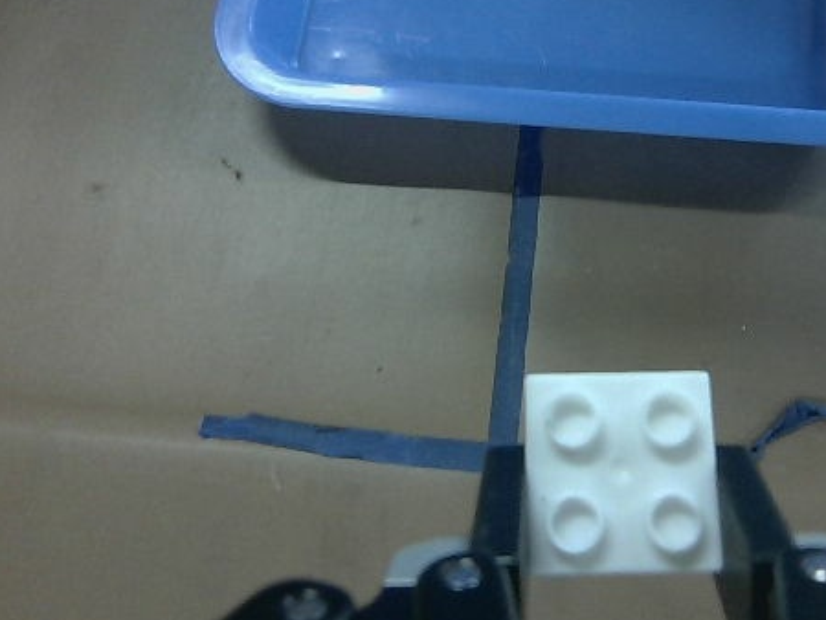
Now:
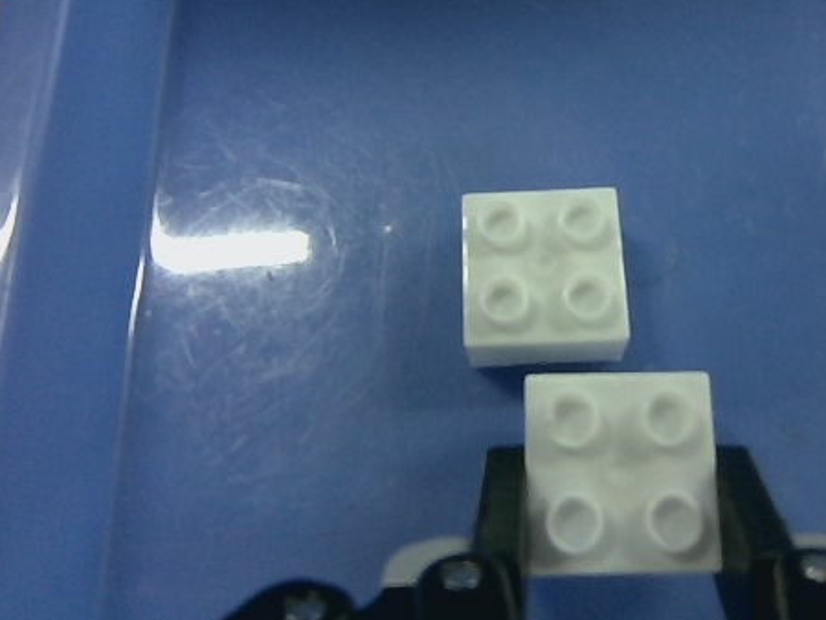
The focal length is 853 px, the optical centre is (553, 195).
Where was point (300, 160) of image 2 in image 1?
out of view
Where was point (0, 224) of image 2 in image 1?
out of view
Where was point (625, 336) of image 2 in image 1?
out of view
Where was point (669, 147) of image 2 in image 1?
out of view
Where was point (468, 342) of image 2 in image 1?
out of view
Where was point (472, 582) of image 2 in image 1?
on the gripper
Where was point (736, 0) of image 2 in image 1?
out of view
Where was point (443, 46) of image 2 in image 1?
out of view
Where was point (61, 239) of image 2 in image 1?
out of view
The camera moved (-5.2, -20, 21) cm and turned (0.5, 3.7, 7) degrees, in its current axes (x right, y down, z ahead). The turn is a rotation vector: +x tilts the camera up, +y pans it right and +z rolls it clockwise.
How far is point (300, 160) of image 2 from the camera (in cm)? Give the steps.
Same point in image 1: out of view, so can't triangulate
Depth: about 19.5 cm
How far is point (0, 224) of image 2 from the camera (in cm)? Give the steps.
Same point in image 1: out of view, so can't triangulate
Depth: about 15.6 cm
